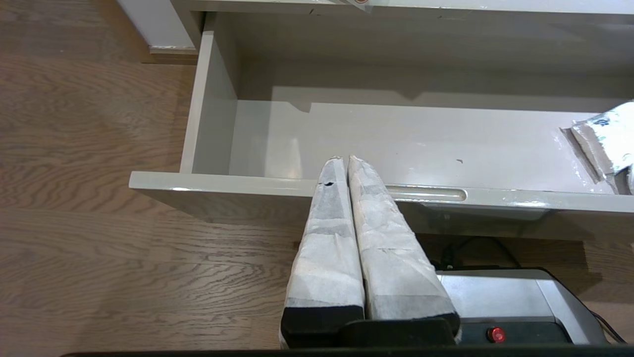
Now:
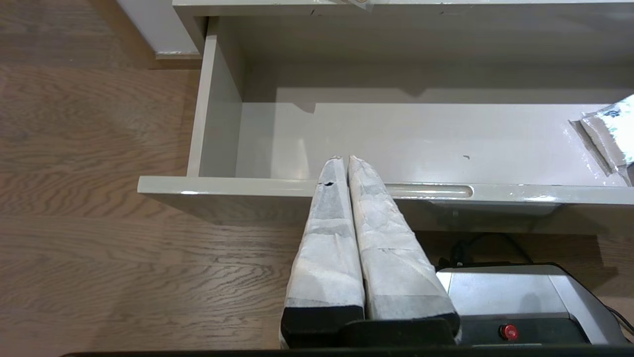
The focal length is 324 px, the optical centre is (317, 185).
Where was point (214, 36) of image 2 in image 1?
[211, 32]
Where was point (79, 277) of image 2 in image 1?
[65, 272]
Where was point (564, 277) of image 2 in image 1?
[551, 282]
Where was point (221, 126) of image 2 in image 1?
[216, 123]
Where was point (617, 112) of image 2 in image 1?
[606, 121]
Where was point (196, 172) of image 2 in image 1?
[190, 168]
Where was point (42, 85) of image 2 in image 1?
[31, 75]
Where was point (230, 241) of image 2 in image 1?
[221, 239]
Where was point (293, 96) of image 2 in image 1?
[289, 95]
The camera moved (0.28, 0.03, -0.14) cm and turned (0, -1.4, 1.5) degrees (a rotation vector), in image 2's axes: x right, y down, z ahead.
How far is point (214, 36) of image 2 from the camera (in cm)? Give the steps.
Match in image 1: (211, 32)
Lens distortion: small
Corrected for the turn = (211, 32) rotated by (0, 1.4, -1.5) degrees = (216, 36)
Parallax in x = 216 - 214 = 2 px, too small to triangulate
Depth by eye ≈ 44.7 cm
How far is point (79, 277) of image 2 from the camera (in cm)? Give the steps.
Match in image 1: (65, 272)
Lens distortion: small
Corrected for the turn = (65, 272) rotated by (0, 1.4, -1.5) degrees = (80, 277)
Parallax in x = 80 - 79 = 1 px, too small to triangulate
Depth by eye ≈ 91.2 cm
